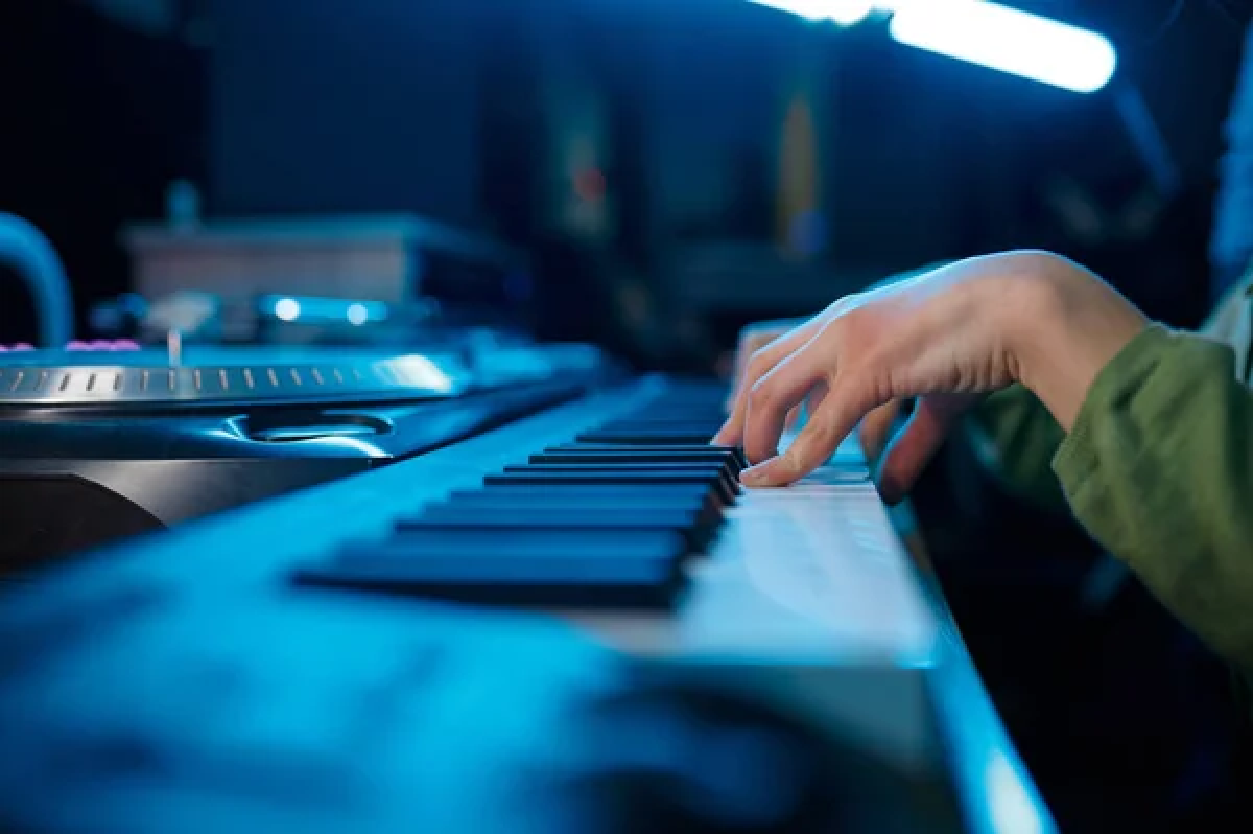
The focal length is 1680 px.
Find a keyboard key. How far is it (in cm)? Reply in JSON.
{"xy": [518, 569], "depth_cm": 36.2}
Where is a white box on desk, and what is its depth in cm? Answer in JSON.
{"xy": [299, 258], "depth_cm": 150.1}
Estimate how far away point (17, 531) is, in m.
0.476
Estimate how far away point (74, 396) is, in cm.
53.4
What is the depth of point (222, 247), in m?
1.508
